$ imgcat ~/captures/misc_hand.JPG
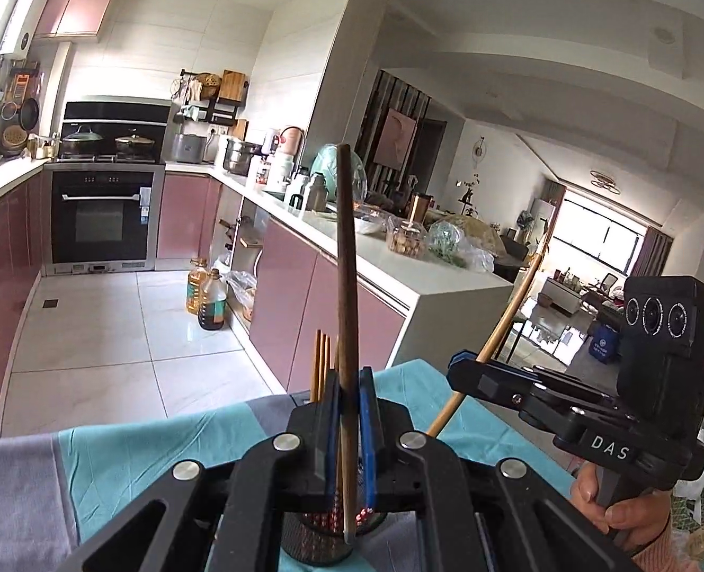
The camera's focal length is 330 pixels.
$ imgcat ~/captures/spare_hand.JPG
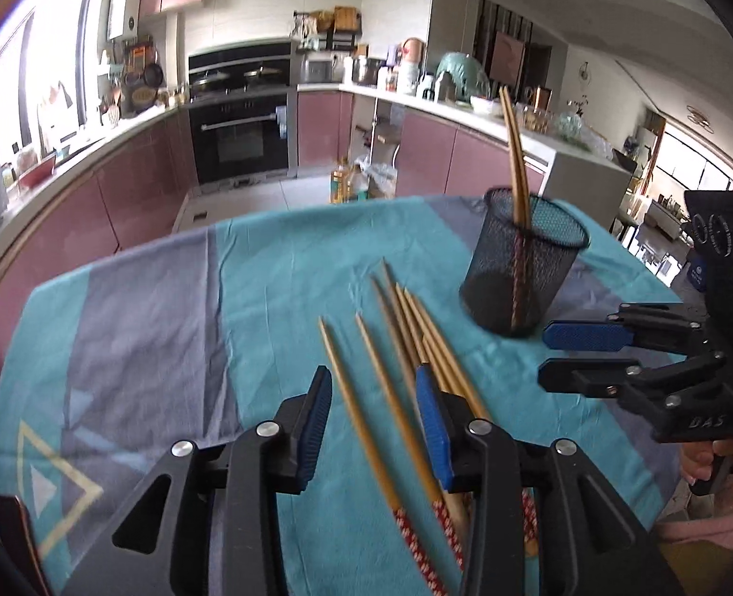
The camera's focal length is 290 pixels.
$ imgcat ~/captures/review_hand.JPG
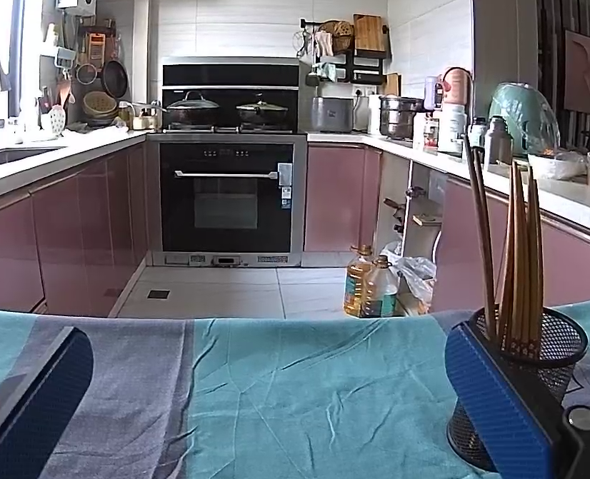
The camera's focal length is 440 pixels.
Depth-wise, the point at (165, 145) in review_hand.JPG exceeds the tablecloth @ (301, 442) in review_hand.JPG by 195 cm.
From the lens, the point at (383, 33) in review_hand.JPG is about 262 cm away.
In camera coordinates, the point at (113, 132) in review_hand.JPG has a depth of 206 cm.
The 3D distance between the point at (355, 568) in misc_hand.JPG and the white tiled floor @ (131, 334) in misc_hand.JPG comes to 161 cm.
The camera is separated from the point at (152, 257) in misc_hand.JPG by 195 cm.
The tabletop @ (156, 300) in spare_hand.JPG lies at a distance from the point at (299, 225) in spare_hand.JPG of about 16 cm.
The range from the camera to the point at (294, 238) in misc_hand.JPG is 112 cm.
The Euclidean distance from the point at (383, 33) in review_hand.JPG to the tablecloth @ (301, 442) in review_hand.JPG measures 283 cm.
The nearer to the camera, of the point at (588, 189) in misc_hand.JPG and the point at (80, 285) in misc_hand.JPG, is the point at (80, 285) in misc_hand.JPG.
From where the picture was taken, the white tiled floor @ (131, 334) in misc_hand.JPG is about 137 cm away.
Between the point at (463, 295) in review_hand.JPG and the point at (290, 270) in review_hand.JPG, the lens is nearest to the point at (463, 295) in review_hand.JPG.
